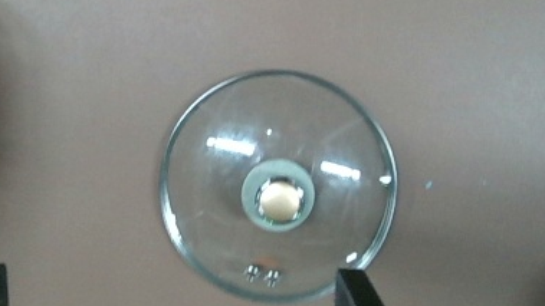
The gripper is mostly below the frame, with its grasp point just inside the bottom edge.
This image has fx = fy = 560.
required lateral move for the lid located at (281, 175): right
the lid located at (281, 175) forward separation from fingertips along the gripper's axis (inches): 14.2
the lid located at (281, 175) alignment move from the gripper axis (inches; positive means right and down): 3.1, 2.1
